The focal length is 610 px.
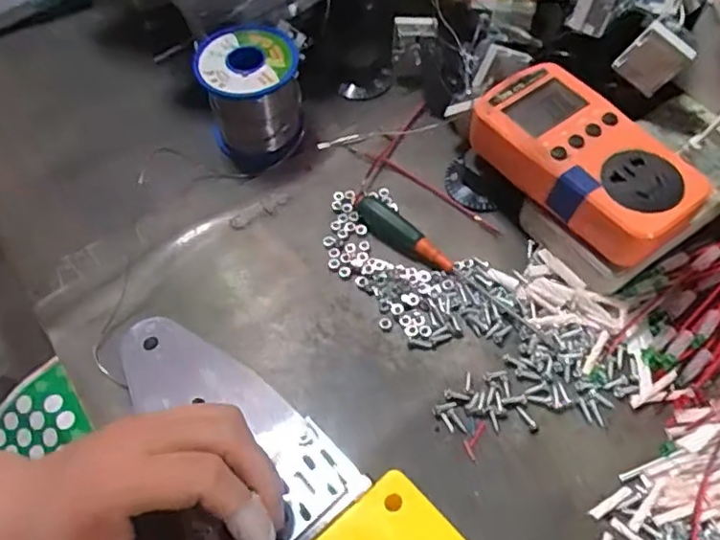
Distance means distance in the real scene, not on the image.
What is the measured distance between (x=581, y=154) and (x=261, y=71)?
0.645ft

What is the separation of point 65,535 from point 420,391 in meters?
0.182

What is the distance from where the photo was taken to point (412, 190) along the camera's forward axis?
404 mm

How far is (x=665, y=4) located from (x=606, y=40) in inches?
1.45

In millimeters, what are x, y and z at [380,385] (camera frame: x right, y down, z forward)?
(12, 65, 339)

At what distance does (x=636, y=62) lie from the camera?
0.366 m

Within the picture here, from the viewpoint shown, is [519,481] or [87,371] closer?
[519,481]

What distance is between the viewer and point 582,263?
1.132ft

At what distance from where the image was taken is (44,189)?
41.6 centimetres

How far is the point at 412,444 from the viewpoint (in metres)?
0.320

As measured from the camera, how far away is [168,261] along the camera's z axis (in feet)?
1.230

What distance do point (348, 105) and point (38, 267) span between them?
0.241 m

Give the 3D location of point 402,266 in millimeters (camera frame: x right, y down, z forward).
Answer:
(26, -2, 373)

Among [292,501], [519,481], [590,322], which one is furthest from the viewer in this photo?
[590,322]

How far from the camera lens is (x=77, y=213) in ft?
1.324

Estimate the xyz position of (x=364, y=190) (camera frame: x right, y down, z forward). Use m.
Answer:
(0.003, -0.053, 0.402)

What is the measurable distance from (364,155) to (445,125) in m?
0.059

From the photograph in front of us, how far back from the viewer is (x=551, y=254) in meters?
0.366

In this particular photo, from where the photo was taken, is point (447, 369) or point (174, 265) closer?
point (447, 369)

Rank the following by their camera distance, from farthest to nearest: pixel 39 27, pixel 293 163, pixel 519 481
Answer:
pixel 39 27 → pixel 293 163 → pixel 519 481

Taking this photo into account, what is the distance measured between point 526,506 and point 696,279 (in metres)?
0.168

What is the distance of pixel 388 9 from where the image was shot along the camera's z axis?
0.454m
